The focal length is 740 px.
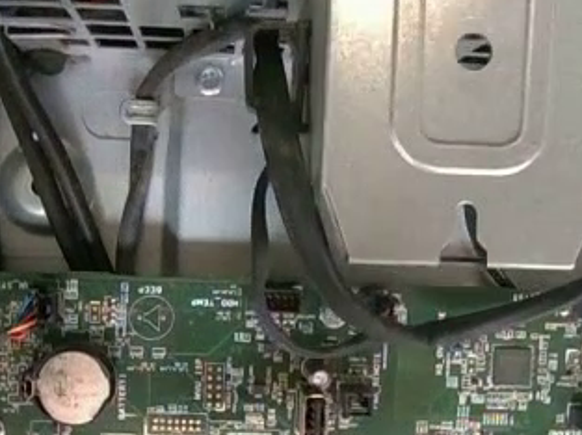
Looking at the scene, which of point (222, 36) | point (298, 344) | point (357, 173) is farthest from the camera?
point (298, 344)

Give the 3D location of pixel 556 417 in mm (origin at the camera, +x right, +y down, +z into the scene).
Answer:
(77, 58, 214)

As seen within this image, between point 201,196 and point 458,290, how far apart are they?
79 millimetres

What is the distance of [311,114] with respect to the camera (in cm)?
13.4

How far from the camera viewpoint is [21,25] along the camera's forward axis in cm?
18.3

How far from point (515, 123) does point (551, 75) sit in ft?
0.033

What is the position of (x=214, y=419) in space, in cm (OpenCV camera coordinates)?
(-2.2, 5.7, 20.4)

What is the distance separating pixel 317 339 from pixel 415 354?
1.13 inches

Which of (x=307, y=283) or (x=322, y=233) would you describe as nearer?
(x=322, y=233)

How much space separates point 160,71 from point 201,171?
0.031 meters

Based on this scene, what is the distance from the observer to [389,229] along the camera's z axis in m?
0.125

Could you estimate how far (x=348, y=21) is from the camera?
0.125 m

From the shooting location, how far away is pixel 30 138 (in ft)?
0.677

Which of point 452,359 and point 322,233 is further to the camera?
point 452,359

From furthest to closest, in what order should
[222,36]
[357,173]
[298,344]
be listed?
[298,344]
[222,36]
[357,173]

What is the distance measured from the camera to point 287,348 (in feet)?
0.664

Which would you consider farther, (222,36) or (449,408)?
(449,408)

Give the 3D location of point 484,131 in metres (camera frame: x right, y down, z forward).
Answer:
(0.032, -0.014, 0.126)

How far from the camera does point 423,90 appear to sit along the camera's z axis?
4.94 inches

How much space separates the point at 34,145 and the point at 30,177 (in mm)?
11

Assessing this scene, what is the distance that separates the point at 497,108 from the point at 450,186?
1.5cm

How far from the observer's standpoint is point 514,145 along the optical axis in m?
0.127

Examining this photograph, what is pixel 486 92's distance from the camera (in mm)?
127
